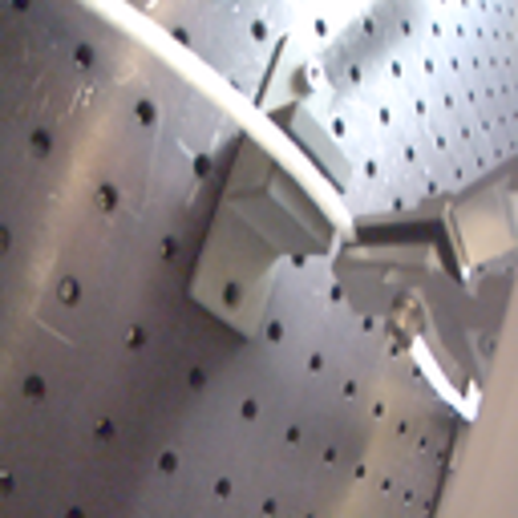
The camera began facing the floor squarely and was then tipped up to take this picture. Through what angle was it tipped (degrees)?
35 deg.
